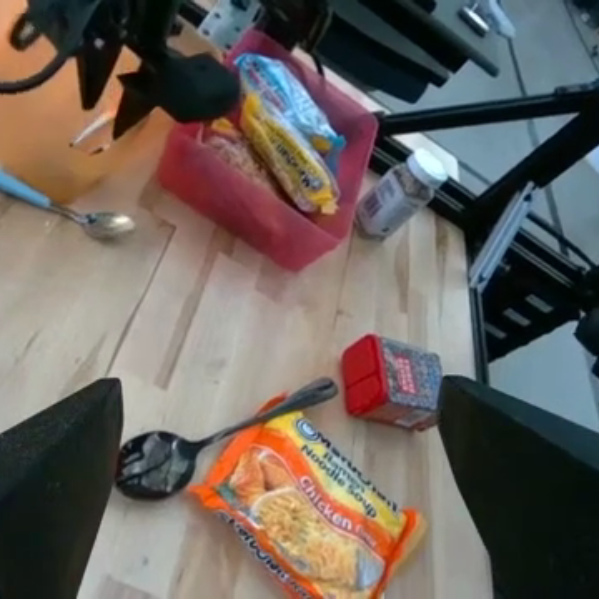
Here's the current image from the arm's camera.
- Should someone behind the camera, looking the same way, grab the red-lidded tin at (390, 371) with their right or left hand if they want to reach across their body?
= left
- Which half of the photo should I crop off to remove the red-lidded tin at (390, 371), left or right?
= right
